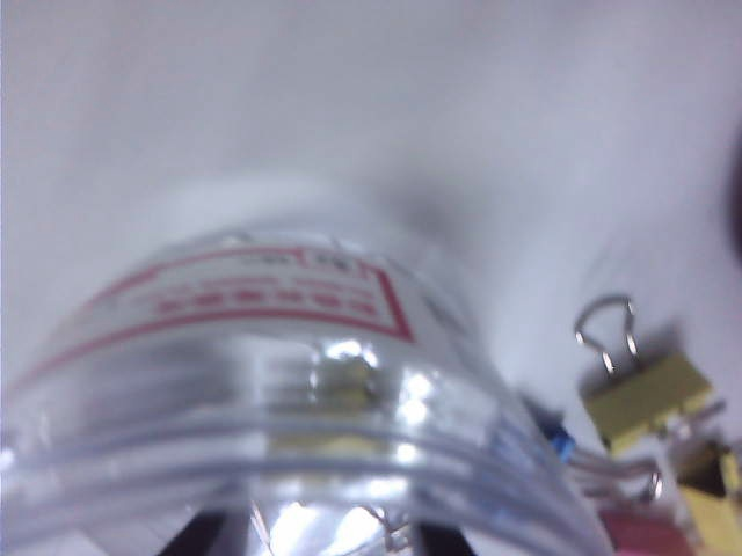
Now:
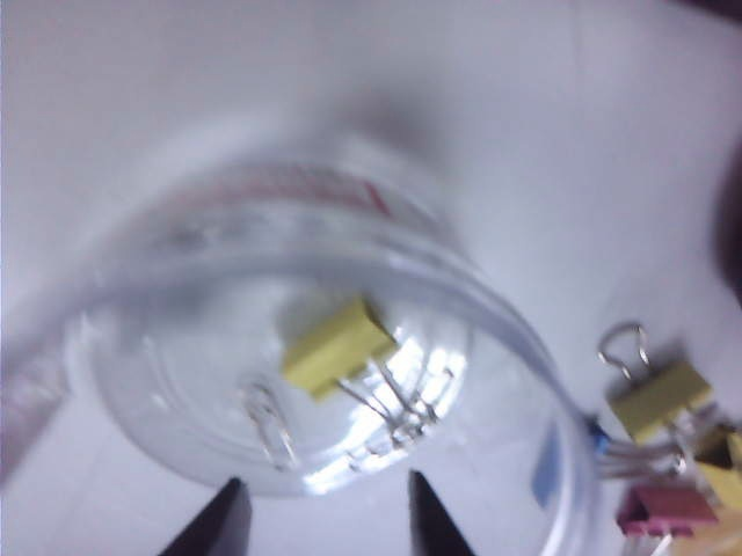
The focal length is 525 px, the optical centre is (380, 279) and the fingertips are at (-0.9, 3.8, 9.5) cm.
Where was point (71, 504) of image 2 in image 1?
out of view
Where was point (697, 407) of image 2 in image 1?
[691, 410]
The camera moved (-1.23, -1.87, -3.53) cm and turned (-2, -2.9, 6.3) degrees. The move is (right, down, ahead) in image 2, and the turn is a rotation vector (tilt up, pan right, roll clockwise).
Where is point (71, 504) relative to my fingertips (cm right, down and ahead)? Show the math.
In image 1: out of view, so can't triangulate
Depth by eye ≈ 14.3 cm
Right of the camera = (x - centre x) × depth / focal length = (71 - 380) × 14.3 / 525 = -8.4 cm
Down from the camera = (y - centre y) × depth / focal length = (504 - 279) × 14.3 / 525 = 6.1 cm
Offset = (right, down, depth) - fingertips = (-8.4, 6.1, 14.3) - (-0.9, 3.8, 9.5) = (-7.5, 2.3, 4.8) cm
Between the fingers? no
